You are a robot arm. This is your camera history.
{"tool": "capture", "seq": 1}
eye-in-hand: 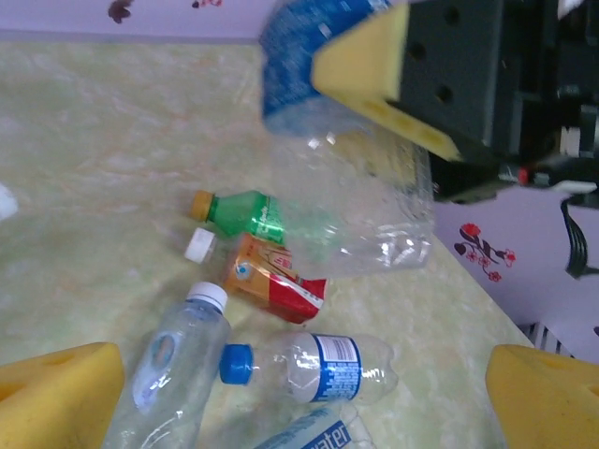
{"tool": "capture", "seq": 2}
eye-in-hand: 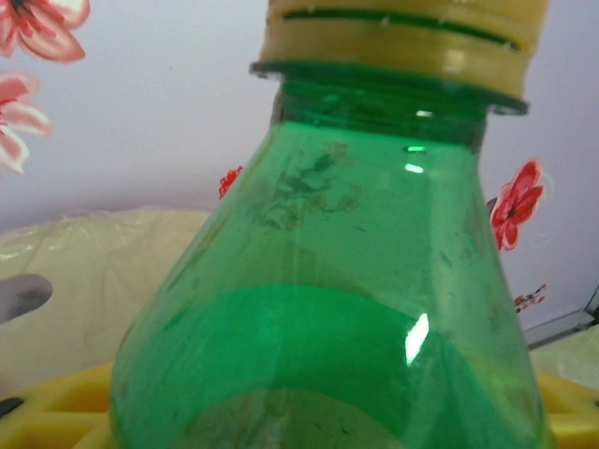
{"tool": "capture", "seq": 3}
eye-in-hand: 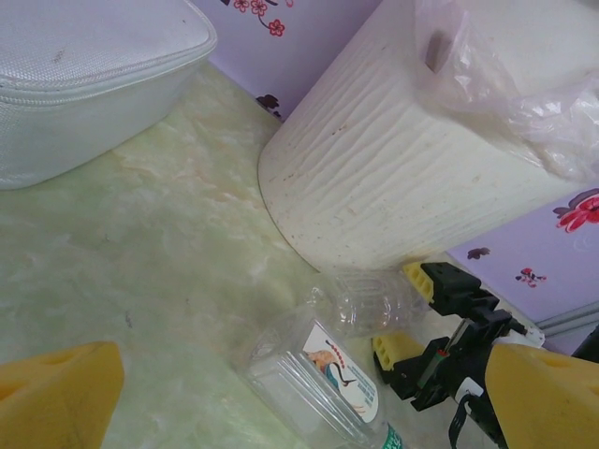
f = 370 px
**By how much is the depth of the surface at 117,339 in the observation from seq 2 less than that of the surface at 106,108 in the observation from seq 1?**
0.149 m.

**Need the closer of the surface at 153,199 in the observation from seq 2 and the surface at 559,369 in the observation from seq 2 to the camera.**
The surface at 153,199 in the observation from seq 2.

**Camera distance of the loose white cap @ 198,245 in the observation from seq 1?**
0.321 m.

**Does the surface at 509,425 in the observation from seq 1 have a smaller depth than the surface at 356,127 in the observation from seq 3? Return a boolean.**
True

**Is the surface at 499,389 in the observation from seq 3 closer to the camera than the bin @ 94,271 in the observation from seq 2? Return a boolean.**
True

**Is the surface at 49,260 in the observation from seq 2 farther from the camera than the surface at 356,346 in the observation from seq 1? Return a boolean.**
False

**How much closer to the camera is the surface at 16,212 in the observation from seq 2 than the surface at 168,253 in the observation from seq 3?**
0.061 m.

